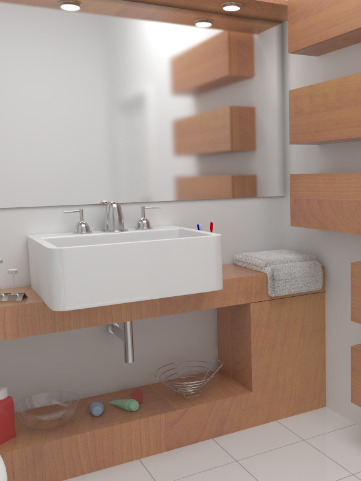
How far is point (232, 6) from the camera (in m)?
2.521
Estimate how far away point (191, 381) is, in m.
2.475
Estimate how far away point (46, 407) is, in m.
2.206
